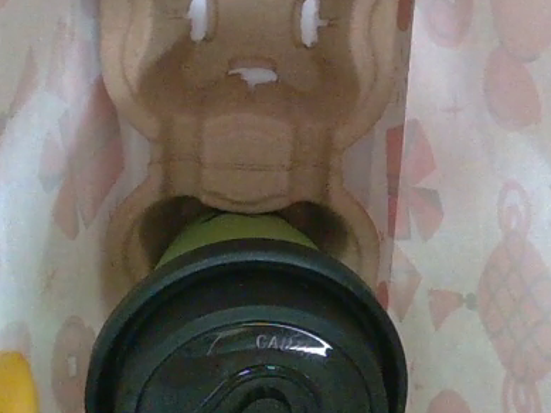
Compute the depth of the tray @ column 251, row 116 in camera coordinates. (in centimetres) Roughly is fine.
21 centimetres.

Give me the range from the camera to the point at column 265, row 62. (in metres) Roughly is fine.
0.22 metres.

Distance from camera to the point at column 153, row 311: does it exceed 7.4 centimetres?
Yes.

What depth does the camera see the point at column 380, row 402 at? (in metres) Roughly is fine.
0.15 metres.

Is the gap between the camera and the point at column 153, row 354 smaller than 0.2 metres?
Yes.

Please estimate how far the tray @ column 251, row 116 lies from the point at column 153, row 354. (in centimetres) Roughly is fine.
10 centimetres.

